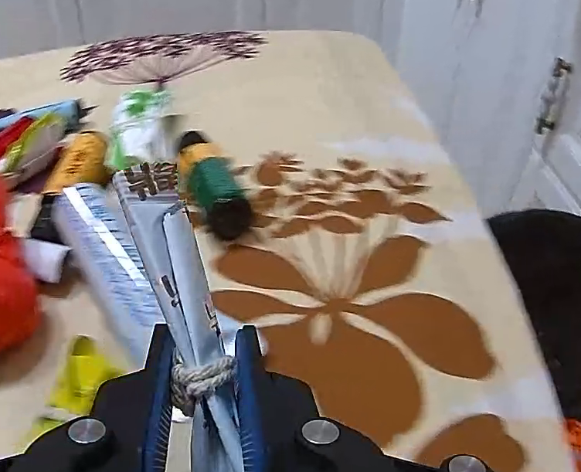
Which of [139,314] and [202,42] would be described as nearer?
[139,314]

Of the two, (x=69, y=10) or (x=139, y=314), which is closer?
(x=139, y=314)

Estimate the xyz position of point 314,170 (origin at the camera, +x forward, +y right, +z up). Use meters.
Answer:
(0.255, 0.013, 0.035)

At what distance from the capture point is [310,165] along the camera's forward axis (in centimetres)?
25.7

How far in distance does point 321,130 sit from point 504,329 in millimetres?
158

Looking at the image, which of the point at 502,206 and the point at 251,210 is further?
the point at 502,206

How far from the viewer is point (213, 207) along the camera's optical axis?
7.94 inches

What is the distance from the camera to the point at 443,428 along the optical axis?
155 mm

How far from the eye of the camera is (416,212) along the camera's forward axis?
232mm

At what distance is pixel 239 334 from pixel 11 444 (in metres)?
0.104

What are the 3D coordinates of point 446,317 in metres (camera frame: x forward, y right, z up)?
(0.189, 0.065, -0.033)

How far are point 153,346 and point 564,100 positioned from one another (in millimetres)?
665

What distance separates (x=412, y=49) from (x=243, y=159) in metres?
0.973

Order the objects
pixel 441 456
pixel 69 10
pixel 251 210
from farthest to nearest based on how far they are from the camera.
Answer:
pixel 69 10 → pixel 251 210 → pixel 441 456

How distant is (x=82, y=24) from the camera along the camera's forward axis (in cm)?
97.0

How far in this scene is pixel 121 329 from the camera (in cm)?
16.6

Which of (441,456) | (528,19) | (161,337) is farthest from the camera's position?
(528,19)

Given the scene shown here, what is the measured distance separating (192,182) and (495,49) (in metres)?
0.711

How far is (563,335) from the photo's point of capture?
14.81 inches

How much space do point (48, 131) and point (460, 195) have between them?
233mm

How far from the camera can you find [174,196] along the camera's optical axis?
11.6 centimetres

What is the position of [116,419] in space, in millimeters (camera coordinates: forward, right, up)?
(79, -31, -34)

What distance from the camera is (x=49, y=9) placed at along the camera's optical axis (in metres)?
0.923
